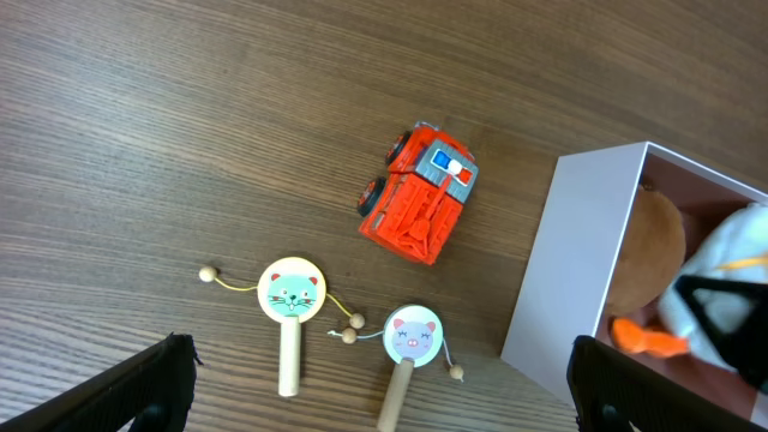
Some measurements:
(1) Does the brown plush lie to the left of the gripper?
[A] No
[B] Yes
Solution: [A]
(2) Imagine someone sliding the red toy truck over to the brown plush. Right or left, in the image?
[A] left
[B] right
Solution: [B]
